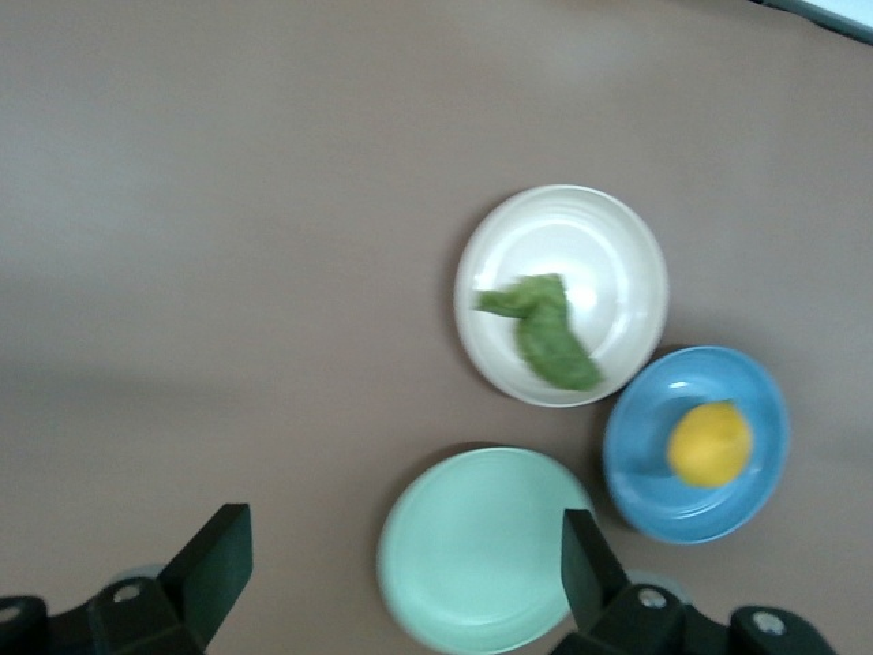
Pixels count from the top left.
How far away from the viewer does the lettuce at <544, 335> sit? Use centimetres. Reply in plain English.

Measured from the camera, the lettuce at <544, 335> is 46.7 cm away.

Give the two-axis move, ignoring depth, that centers the gripper on the lettuce at <544, 335>. Use centimetres. Reply in plain English.

For a straight-on approach to the lettuce at <544, 335>, shift the end effector 10.2 cm to the right and 3.4 cm up.

